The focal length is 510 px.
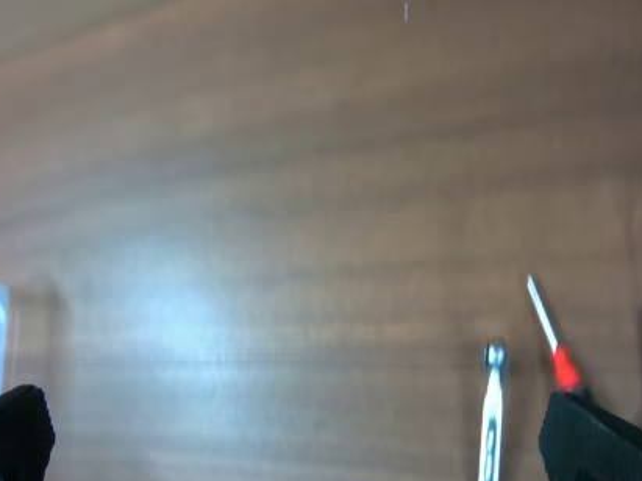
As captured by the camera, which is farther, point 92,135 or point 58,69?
point 58,69

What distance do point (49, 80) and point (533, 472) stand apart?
2.056 ft

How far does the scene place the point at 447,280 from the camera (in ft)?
1.179

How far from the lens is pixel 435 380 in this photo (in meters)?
0.342

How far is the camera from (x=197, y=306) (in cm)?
42.1

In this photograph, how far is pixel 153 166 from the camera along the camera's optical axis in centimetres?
48.5

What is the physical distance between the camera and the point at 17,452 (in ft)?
0.270

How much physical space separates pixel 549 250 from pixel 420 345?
0.347ft

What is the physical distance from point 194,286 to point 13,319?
8.31 inches

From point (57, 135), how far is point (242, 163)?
253mm

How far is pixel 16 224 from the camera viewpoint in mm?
529

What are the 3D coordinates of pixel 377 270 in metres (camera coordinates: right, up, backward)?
(0.041, -0.022, -0.378)

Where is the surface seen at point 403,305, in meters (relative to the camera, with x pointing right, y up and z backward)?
(0.058, -0.046, -0.364)

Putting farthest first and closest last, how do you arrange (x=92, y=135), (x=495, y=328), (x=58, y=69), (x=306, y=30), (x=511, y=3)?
(x=58, y=69)
(x=92, y=135)
(x=306, y=30)
(x=511, y=3)
(x=495, y=328)

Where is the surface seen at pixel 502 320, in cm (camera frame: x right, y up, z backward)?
(11.8, -5.3, -33.9)

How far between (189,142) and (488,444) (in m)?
0.356

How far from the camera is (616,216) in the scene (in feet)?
1.100

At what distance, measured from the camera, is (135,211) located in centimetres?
47.6

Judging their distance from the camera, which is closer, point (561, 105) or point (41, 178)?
point (561, 105)

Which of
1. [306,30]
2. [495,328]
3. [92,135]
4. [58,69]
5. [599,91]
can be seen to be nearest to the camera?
[495,328]

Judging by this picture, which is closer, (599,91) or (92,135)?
(599,91)

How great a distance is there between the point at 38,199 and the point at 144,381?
25.3cm

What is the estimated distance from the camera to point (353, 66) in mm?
442
